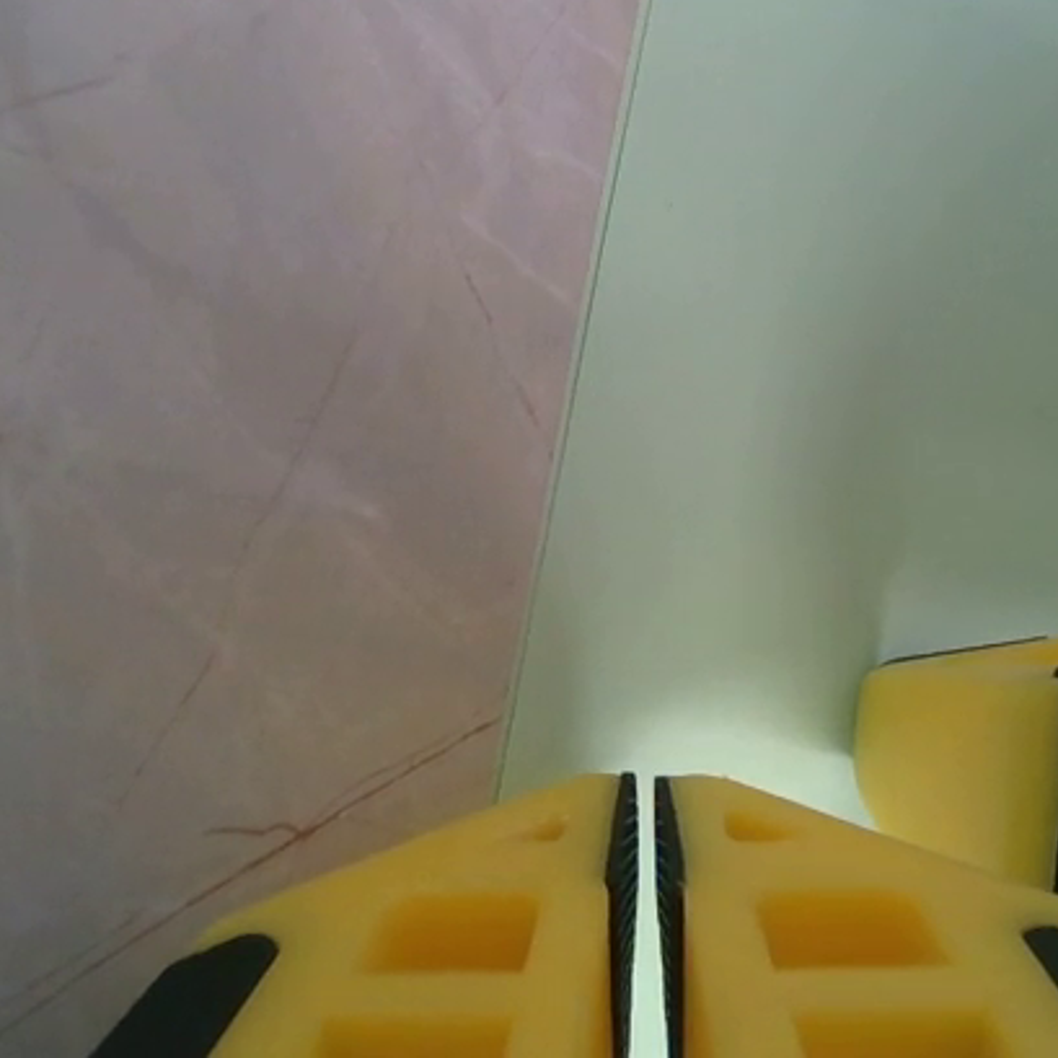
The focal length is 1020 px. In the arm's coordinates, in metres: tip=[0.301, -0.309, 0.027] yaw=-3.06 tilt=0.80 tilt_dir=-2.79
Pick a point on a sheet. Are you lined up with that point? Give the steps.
Sheet: pixel (911, 309)
Spot straight below the gripper: (584, 787)
Offset right in the image ≈ 0.050 m
Offset up in the image ≈ 0.042 m
Image right, in the arm's axes = (cos(yaw), sin(yaw)) = (cos(-3.06), sin(-3.06)) = (-0.997, -0.082)
Image up, in the arm's axes = (-sin(yaw), cos(yaw)) = (0.082, -0.997)
Move = offset right × image right + offset up × image up = 0.050 × (-0.997, -0.082) + 0.042 × (0.082, -0.997) = (-0.046, -0.046) m
Target = tip + move = (0.301, -0.309) + (-0.046, -0.046) = (0.255, -0.355) m
Length of the move = √((-0.046)² + (-0.046)²) = 0.065 m
Lined up (within 0.02 m)? 0.065 ≥ 0.02, so no
